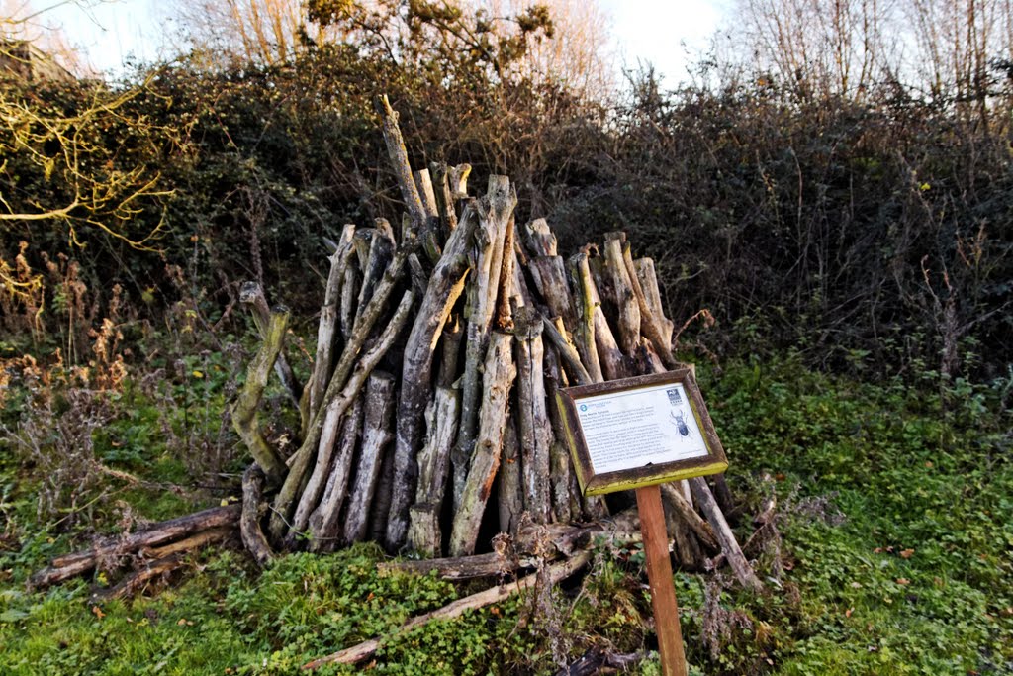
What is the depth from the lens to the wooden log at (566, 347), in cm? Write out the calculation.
Edge pixels: (543, 315), (588, 384)
True size across the line of sight ~ 46.1 cm
Size in the image = sqrt((588 - 543)**2 + (384 - 315)**2) = 82 px
Focal length ~ 660 px
Depth = focal length * true size / size in the image = 660 * 46.1 / 82 = 371.0 cm
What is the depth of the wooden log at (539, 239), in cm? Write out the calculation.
Edge pixels: (541, 217), (541, 257)
True size across the line of sight ~ 23.7 cm
Size in the image = 257 - 217 = 40 px
Depth = focal length * true size / size in the image = 660 * 23.7 / 40 = 391.1 cm
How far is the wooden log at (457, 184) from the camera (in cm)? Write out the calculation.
Edge pixels: (459, 164), (459, 199)
True size across the line of sight ~ 22.1 cm
Size in the image = 199 - 164 = 35 px
Depth = focal length * true size / size in the image = 660 * 22.1 / 35 = 416.7 cm
